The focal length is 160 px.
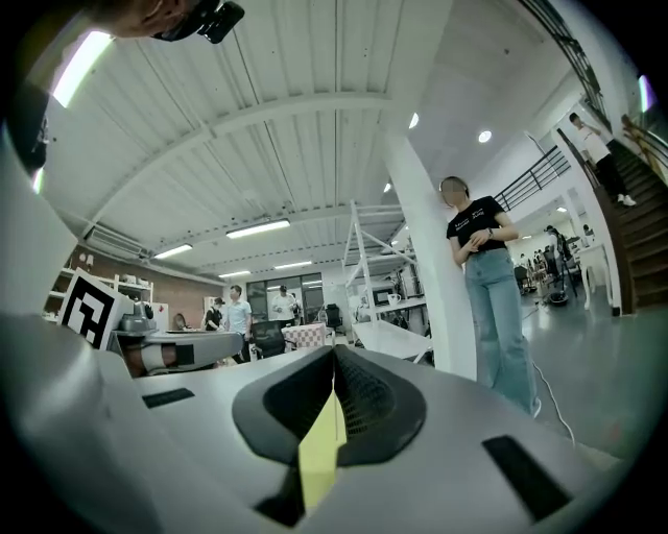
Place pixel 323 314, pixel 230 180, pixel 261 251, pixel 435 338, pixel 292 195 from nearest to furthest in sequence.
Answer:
pixel 435 338 → pixel 230 180 → pixel 292 195 → pixel 261 251 → pixel 323 314

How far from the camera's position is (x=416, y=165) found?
1.169m

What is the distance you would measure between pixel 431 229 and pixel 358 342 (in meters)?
2.260

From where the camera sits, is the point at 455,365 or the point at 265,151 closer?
the point at 455,365

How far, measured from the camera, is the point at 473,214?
786mm

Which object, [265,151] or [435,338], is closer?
[435,338]

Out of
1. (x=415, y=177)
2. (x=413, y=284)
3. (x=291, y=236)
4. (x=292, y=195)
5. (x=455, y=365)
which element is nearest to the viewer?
(x=455, y=365)

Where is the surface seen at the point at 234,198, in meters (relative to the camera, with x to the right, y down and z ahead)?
(-1.585, -1.094, 2.122)

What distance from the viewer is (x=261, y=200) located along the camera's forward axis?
7.567 feet

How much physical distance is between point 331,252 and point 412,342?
386.4 centimetres

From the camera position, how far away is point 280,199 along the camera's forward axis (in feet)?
7.810

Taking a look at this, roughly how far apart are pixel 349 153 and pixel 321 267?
144.99 inches

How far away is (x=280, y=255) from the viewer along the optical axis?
463.0 centimetres

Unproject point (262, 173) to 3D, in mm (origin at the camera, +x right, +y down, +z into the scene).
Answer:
(-965, -1259, 1809)

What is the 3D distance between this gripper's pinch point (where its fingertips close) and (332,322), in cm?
502.1

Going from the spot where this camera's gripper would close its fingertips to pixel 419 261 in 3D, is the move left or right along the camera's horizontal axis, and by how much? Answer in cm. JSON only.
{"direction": "right", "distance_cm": 66.3}

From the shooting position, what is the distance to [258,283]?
476.3 cm

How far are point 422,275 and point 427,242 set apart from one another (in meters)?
0.265

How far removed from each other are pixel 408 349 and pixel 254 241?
12.465 feet

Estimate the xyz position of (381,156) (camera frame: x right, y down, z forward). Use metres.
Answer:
(0.620, -1.484, 1.806)

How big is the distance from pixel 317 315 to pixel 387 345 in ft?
11.884

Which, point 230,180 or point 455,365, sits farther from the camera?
point 230,180

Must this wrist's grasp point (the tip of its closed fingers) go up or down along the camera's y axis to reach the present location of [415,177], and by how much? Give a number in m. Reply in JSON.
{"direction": "up", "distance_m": 0.813}

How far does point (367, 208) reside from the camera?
1320 millimetres

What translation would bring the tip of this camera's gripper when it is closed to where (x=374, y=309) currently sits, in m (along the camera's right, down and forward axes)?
(0.296, 0.252, 1.020)

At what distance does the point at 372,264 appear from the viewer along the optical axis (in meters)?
1.442

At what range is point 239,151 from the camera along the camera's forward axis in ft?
4.624
